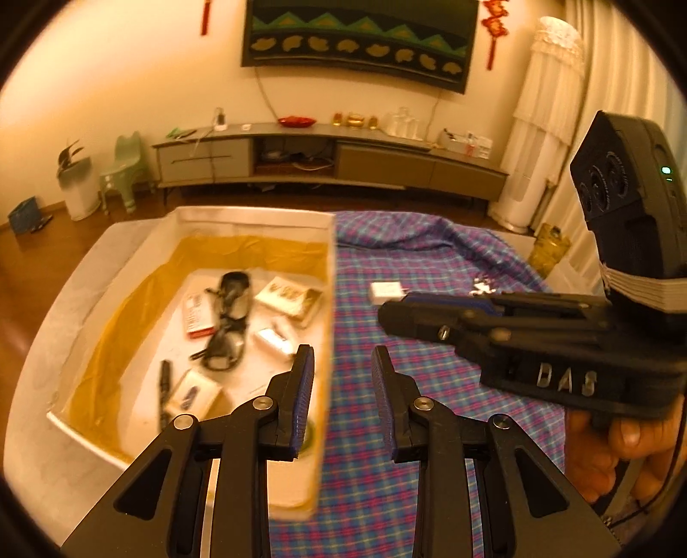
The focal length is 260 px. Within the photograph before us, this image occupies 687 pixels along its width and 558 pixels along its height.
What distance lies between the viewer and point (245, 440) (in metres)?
0.064

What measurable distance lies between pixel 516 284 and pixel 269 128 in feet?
4.749

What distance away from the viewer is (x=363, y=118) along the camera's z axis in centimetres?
146.6

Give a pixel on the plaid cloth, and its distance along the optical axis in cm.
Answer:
(429, 368), 30.6 cm

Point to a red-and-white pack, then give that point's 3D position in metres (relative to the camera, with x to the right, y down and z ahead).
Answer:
[198,315], at (-0.184, 0.041, 0.306)

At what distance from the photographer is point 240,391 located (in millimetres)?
259

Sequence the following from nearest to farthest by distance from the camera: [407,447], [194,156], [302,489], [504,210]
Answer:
[407,447], [302,489], [194,156], [504,210]

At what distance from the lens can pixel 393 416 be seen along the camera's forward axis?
0.078 meters

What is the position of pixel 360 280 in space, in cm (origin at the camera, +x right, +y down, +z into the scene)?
(3.1, -0.6, 40.8)

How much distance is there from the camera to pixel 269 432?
0.237ft

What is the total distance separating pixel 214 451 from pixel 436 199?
6.551 feet

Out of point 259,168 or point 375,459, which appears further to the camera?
point 259,168

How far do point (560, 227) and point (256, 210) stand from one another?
6.900 ft

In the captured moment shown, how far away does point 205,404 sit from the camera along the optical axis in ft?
0.647

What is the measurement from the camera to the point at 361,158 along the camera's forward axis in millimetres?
1344

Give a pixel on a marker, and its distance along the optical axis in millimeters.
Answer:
(164, 386), 233 millimeters

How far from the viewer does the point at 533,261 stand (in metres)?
0.491

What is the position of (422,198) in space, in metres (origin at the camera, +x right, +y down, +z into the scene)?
(0.592, -0.615, 1.764)

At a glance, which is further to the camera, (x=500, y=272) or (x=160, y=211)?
(x=160, y=211)

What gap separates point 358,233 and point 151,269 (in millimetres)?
331
